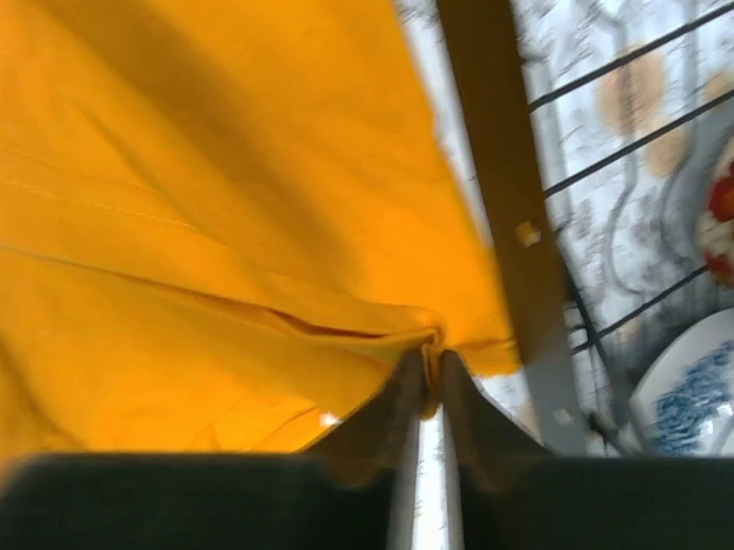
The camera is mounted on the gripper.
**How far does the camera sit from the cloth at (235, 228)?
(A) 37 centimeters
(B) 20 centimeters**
(B) 20 centimeters

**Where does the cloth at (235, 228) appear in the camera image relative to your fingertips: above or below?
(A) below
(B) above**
(B) above

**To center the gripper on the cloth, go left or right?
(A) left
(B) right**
(A) left

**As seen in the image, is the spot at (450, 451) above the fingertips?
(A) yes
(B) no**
(B) no

